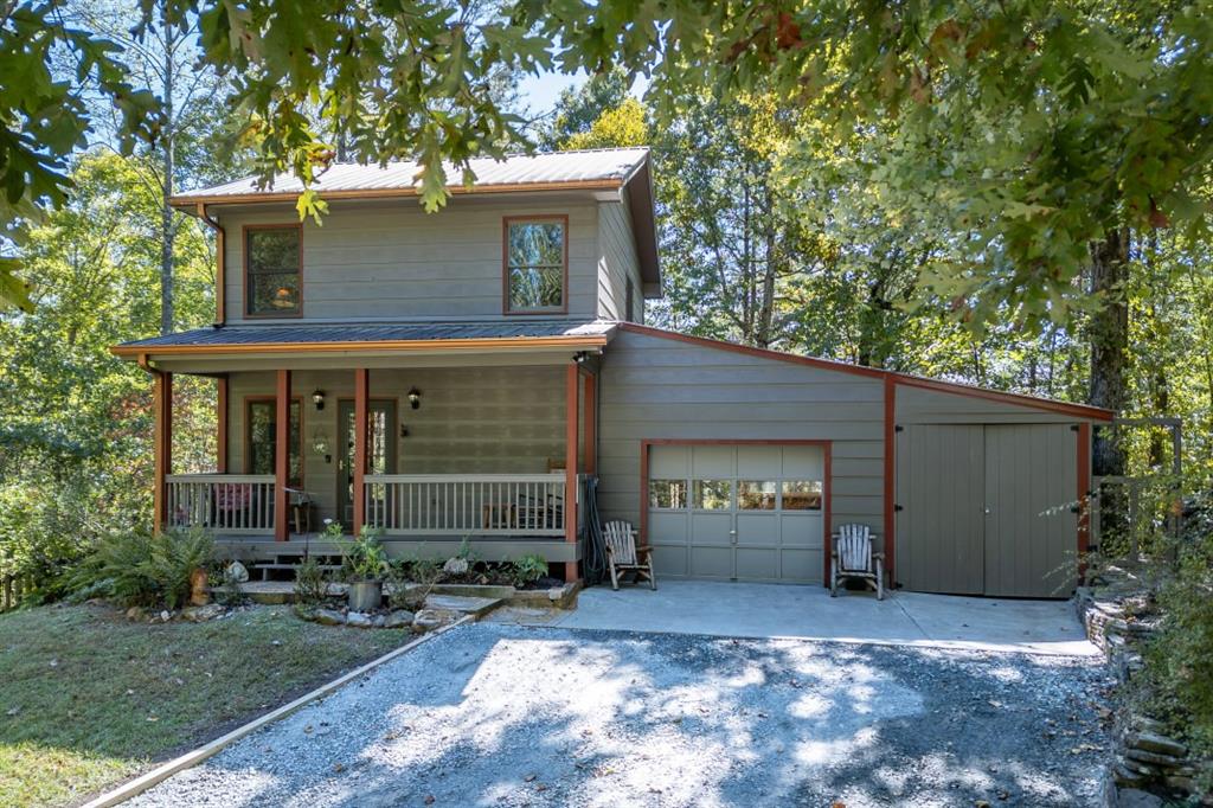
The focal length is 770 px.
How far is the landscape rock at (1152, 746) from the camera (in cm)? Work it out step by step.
Edges: (1125, 738), (1188, 750)
Actual size ≈ 32.3 cm
Size in the image = √((1188 - 1125)² + (750 - 738)²) = 64 px
Distance from the camera = focal length · actual size / size in the image = 770 · 32.3 / 64 = 388.6 cm
